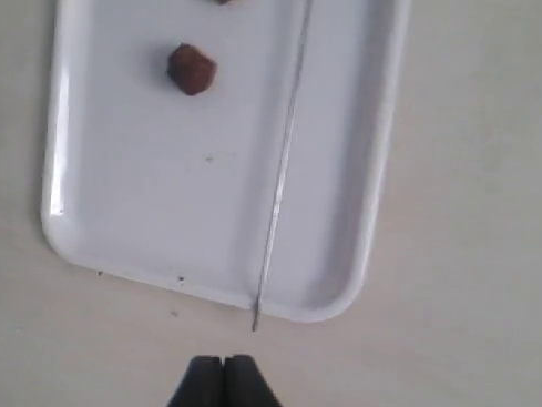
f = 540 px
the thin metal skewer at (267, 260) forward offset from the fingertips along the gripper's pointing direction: 16 centimetres.
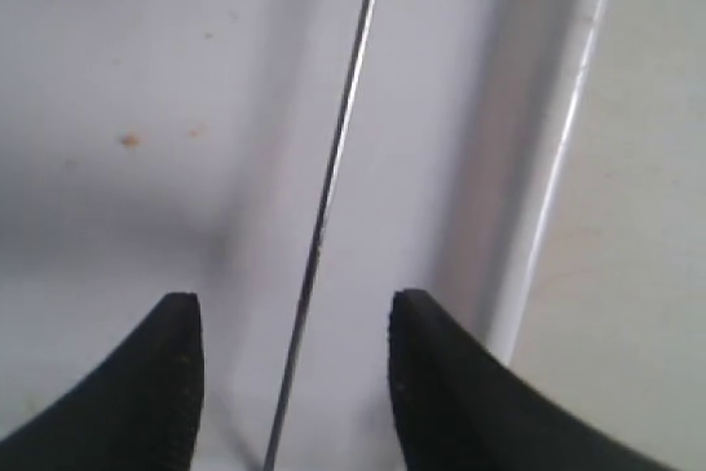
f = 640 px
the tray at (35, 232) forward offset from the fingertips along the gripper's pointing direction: 3 centimetres.
